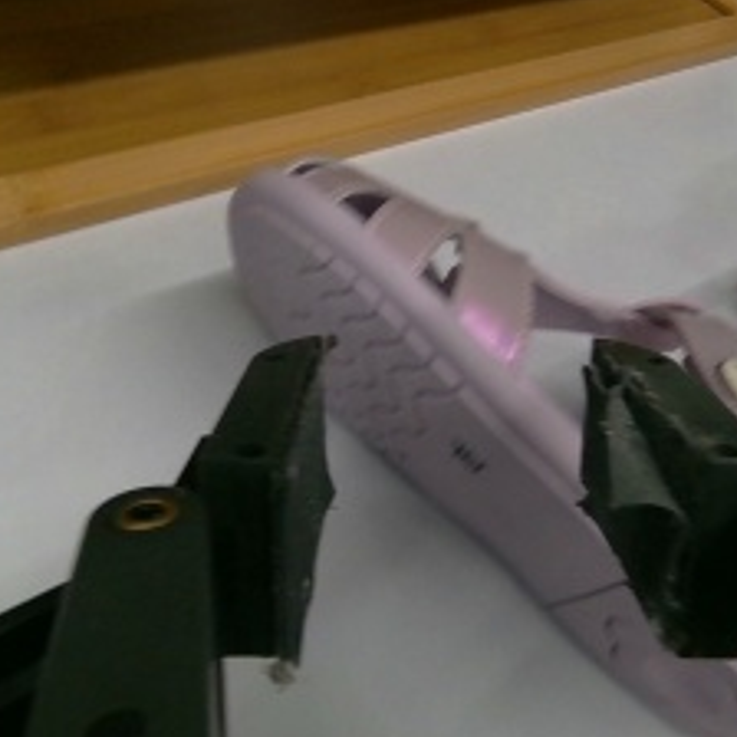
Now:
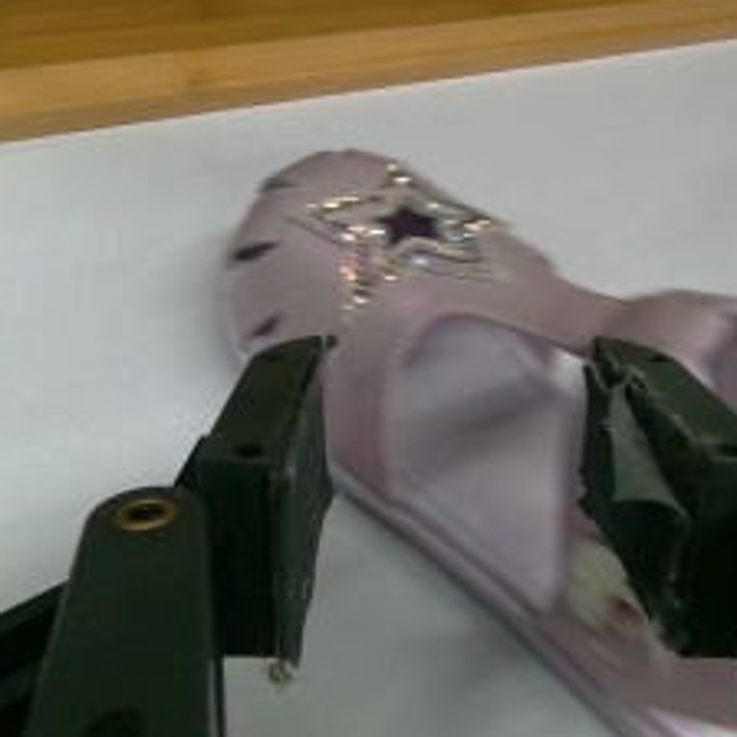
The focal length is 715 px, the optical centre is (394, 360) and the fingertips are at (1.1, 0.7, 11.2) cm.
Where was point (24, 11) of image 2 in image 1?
out of view
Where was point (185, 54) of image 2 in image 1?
[22, 177]
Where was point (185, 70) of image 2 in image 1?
[21, 196]
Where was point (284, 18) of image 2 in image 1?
[130, 123]
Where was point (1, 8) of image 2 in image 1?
out of view
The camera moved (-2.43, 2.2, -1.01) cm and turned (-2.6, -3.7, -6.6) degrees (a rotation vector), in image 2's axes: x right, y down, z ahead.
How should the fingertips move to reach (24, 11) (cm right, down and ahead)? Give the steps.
Same point in image 1: out of view, so can't triangulate
Estimated depth ≈ 23.1 cm
Right of the camera ≈ -12.1 cm
Down from the camera ≈ -11.4 cm
From the fingertips = (right, down, depth) - fingertips = (-12.1, -11.4, 23.1) - (1.1, 0.7, 11.2) = (-13.2, -12.1, 11.9) cm
Between the fingers? no
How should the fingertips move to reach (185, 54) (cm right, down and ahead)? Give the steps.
Same point in image 1: (22, 177)
Lens distortion: small
Without the rotation = (22, 177) rotated by (2.6, 3.7, 6.6) degrees = (99, 110)
Disparity in x = 99 - 185 = -86 px
Pixels from centre = 99 - 394 = -295 px
Depth = (focal length * move right - pixels from centre * move ahead) / disparity = (715 * (-2.43) - (-295) * (-1.01)) / (-86) = (-1737.45 - 297.95) / (-86) = -2035.4 / (-86) = 23.7 cm
Right of the camera = (x - centre x) * depth / focal length = (185 - 394) * 23.7 / 715 = -6.9 cm
Down from the camera = (y - centre y) * depth / focal length = (54 - 360) * 23.7 / 715 = -10.1 cm
From the fingertips = (right, down, depth) - fingertips = (-6.9, -10.1, 23.7) - (1.1, 0.7, 11.2) = (-8.0, -10.8, 12.5) cm
Between the fingers? no
